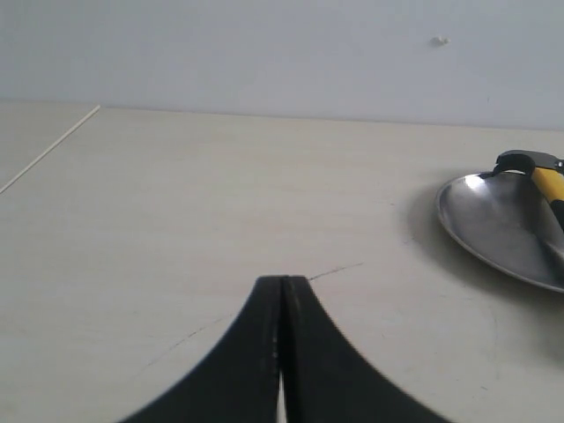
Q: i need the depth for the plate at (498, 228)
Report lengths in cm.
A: About 45.0 cm.
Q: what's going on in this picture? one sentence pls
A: A dark gripper points out over a pale, mostly empty tabletop, with a shiny metal dish at the right edge that has a black and yellow tool-like item on it.
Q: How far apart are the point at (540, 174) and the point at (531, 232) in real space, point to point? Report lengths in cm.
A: About 6.5 cm.
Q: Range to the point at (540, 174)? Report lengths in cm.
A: About 46.6 cm.
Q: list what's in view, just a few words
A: table, metal dish, black and yellow item, dark gripper, plain wall
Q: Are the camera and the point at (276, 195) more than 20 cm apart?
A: Yes.
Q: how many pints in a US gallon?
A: There are 8 US pints in a US gallon.
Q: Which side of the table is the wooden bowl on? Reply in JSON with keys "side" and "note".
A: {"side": "right", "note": "the dish looks like grey metal, not wood"}
